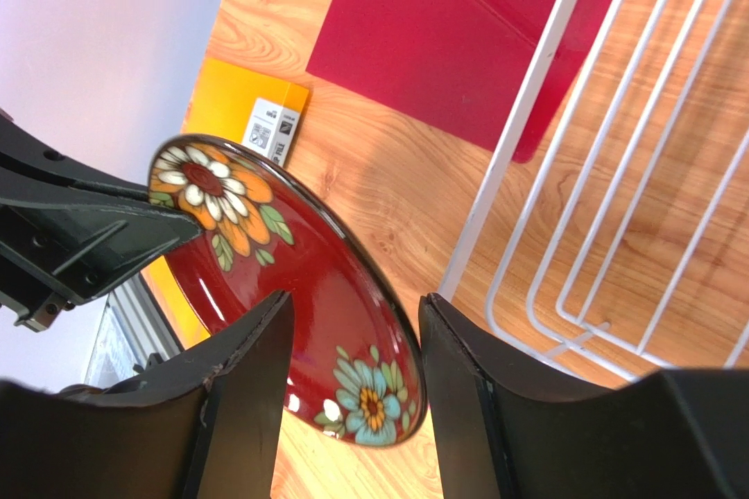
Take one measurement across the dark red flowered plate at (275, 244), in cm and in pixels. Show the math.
Physical size ≈ 14.9 cm
Edge pixels: (155, 156), (420, 421)
Apparent size = √((420 - 155)² + (421 - 156)²) = 375 px
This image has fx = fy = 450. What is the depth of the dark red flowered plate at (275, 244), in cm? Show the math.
Distance = focal length · physical size / apparent size = 450 · 14.9 / 375 = 17.9 cm
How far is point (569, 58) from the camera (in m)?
0.263
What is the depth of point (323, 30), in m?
0.418
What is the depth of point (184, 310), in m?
0.576
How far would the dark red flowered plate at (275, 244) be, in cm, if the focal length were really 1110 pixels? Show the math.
Distance = focal length · physical size / apparent size = 1110 · 14.9 / 375 = 44.1 cm
